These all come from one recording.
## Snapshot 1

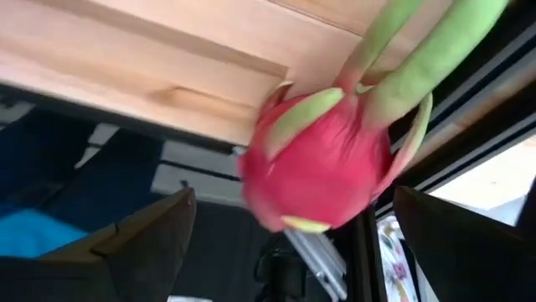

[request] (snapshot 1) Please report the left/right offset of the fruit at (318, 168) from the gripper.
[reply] right 1.5cm
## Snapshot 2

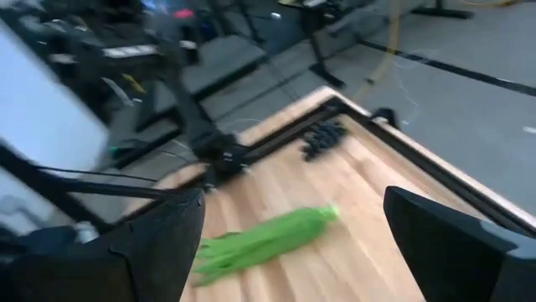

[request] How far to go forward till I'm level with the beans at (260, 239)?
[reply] approx. 32.4cm
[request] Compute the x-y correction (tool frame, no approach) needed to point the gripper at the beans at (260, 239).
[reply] left 3.5cm, down 27.9cm
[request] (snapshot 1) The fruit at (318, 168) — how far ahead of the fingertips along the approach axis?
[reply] approx. 4.7cm
